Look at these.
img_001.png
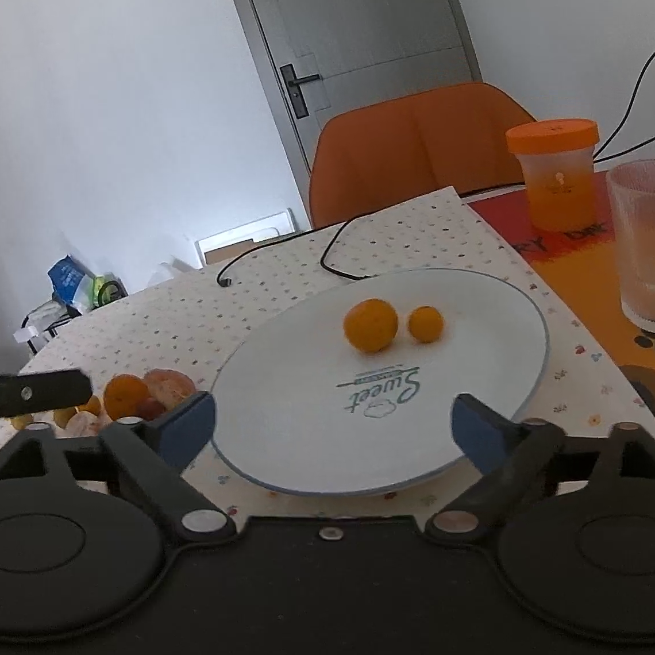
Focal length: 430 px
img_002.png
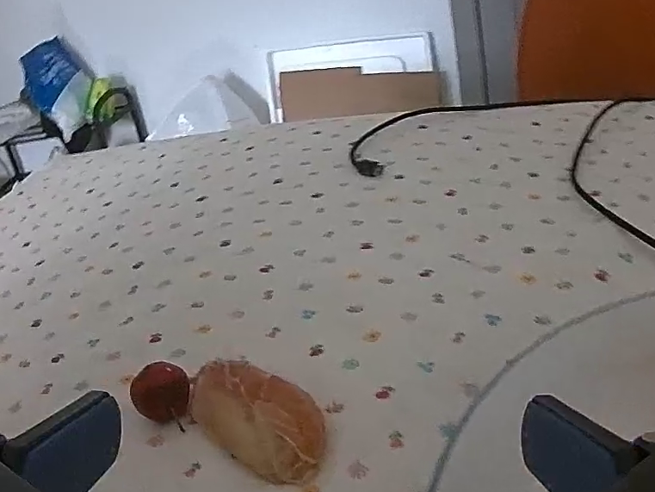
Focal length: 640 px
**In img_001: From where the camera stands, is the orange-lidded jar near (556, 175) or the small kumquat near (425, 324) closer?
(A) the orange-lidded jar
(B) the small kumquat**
B

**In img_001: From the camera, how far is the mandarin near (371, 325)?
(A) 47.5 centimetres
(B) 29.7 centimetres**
B

